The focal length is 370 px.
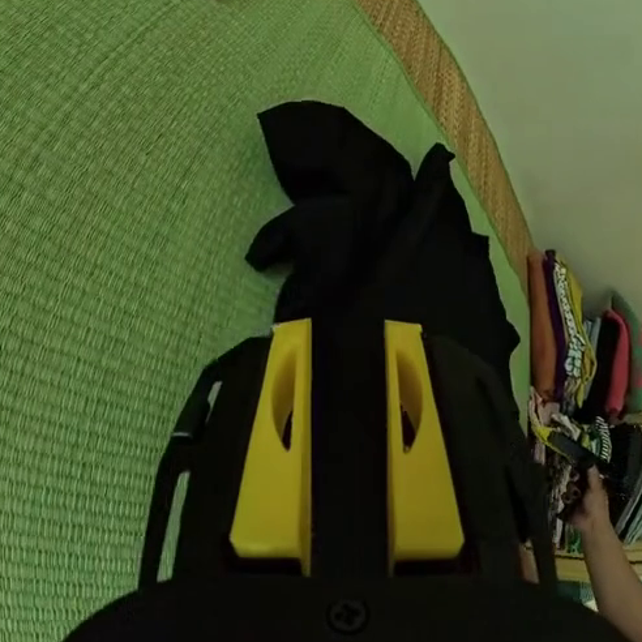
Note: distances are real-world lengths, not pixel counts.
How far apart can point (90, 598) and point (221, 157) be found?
0.365 meters

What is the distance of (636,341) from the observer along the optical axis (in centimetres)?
150.4

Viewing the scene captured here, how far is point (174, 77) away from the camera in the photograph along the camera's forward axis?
0.275 meters

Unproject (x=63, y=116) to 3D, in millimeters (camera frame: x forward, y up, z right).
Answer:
(206, 149, -188)

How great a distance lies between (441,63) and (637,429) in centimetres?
196.0

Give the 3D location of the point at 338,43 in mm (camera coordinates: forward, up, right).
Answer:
(464, 418, 20)

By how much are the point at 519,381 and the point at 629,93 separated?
40.13 inches

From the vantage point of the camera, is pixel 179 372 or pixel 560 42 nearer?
pixel 179 372

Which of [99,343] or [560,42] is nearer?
[99,343]

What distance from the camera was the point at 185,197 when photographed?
0.288 metres

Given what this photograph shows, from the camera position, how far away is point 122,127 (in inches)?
9.55

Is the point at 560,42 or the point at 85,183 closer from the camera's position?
the point at 85,183

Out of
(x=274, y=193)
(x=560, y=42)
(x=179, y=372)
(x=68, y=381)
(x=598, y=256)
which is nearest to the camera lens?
(x=68, y=381)

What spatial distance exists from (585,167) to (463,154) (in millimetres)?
683

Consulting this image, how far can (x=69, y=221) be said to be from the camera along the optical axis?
0.215 meters

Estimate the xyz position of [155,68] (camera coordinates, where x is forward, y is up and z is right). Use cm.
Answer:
(26.2, 22.2, -14.8)

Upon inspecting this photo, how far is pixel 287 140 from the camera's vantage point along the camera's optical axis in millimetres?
322

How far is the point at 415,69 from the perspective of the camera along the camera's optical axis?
2.177 feet

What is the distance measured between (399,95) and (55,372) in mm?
664

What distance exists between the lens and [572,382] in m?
1.170

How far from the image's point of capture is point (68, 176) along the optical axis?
0.700ft

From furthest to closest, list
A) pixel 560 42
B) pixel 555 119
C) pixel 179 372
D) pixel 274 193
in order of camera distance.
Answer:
pixel 555 119 > pixel 560 42 > pixel 274 193 > pixel 179 372

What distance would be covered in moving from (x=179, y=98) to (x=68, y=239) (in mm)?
161
